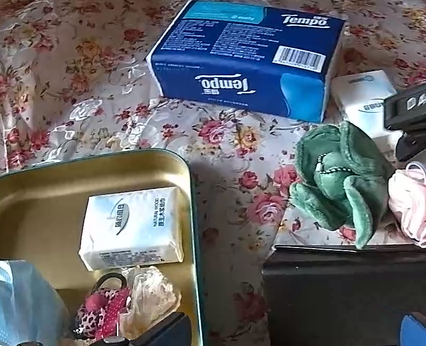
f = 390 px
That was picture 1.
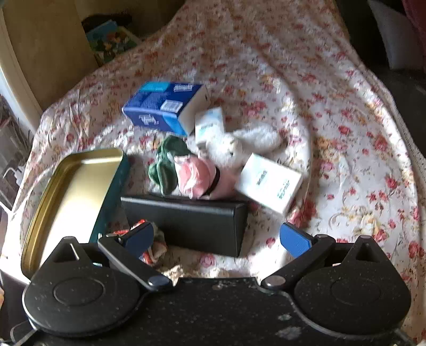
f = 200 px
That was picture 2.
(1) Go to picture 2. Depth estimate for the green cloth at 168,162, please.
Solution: 10.0 inches
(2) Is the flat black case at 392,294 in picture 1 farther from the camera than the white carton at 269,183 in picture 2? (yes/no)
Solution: No
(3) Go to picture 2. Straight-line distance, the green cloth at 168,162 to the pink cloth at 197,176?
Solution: 2.2 inches
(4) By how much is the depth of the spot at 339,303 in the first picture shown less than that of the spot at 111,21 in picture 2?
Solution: 18.1 inches
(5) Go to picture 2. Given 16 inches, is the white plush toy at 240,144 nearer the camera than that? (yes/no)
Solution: Yes
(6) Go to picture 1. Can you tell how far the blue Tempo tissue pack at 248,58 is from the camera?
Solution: 11.9 inches
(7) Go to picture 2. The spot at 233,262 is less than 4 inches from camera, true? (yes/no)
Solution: No
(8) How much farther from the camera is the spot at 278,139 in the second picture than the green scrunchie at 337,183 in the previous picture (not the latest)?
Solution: 1.8 inches
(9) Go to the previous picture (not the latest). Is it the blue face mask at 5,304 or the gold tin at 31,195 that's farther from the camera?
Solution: The gold tin
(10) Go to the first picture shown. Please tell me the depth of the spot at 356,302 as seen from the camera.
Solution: 8.0 inches
